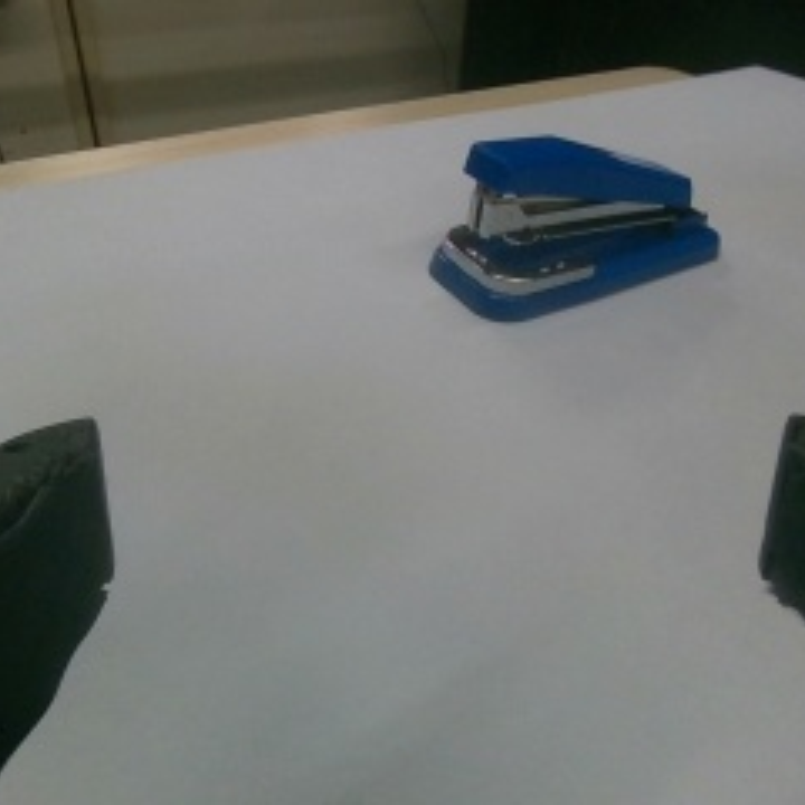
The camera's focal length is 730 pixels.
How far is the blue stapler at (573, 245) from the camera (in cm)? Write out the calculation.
True size ≈ 6.4 cm
Edges: (573, 142), (573, 303)
Size in the image = 303 - 142 = 161 px
Depth = focal length × true size / size in the image = 730 × 6.4 / 161 = 29.0 cm
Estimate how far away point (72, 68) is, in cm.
133.7
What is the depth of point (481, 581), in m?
0.193
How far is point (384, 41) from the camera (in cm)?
166.6
